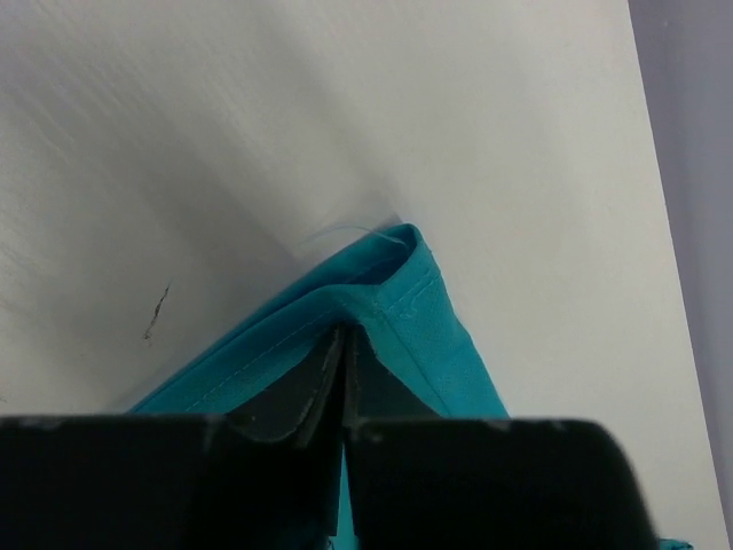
In terms of depth, which comes first from the camera: the teal t-shirt at [401, 304] or point [62, 111]?
Answer: point [62, 111]
dist the teal t-shirt at [401, 304] to point [237, 217]?
Answer: approx. 61 millimeters
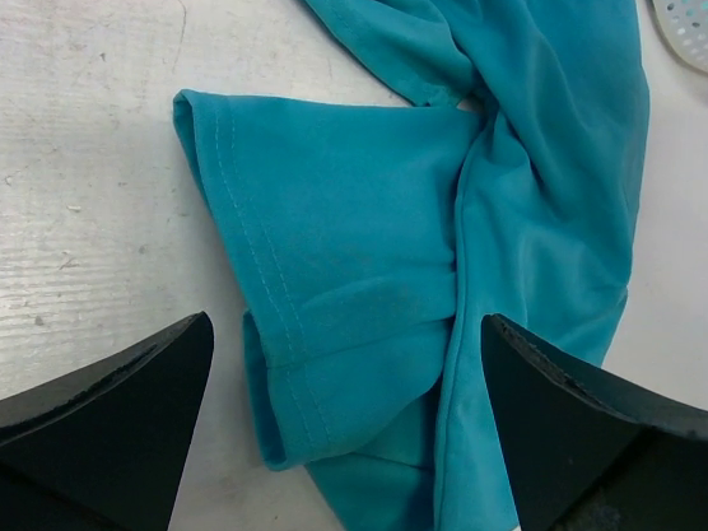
In terms of depth, which comes first from the camera: the scuffed matt tabletop at [61, 147] or point [410, 148]?
Answer: the scuffed matt tabletop at [61, 147]
dist the scuffed matt tabletop at [61, 147] to the tee at [343, 250]?
Answer: approx. 104 millimeters
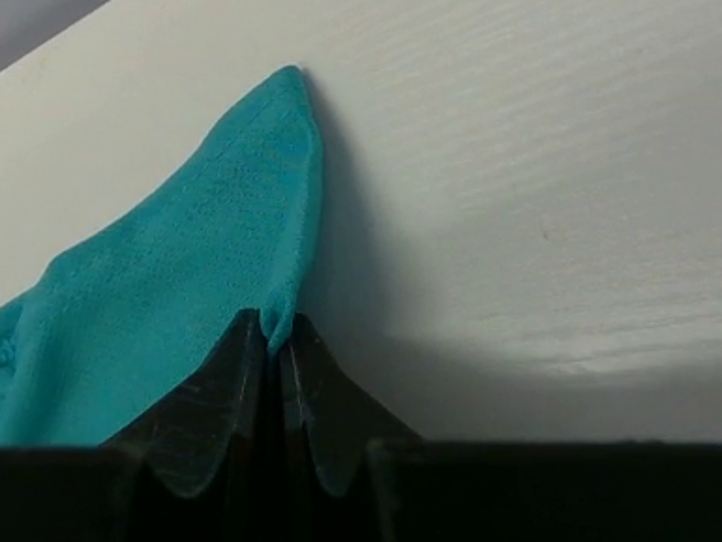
In terms of depth, which comes first from the camera: point [636, 145] or point [179, 261]?
Answer: point [636, 145]
dist the teal cloth at [177, 284] to point [374, 272]?
Answer: approx. 45 millimeters
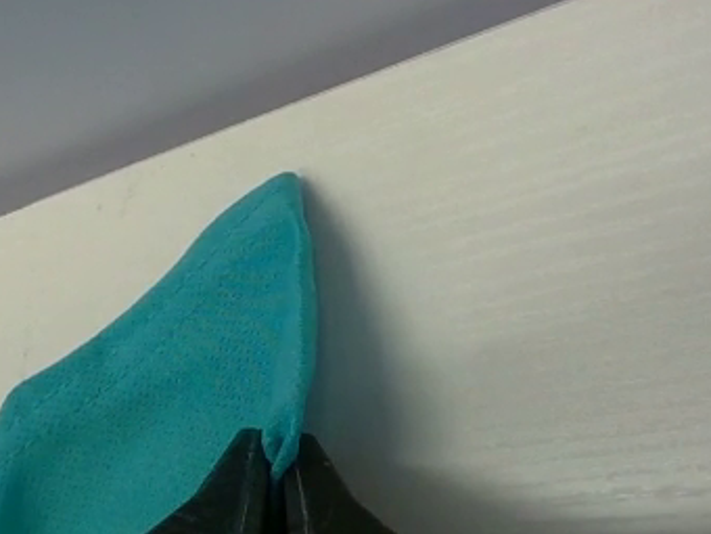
In terms of depth, which comes first from the camera: point [327, 120] or point [559, 495]?
Answer: point [559, 495]
dist the deep teal cloth t-shirt at [157, 421] to point [385, 235]?
Answer: approx. 57 millimeters
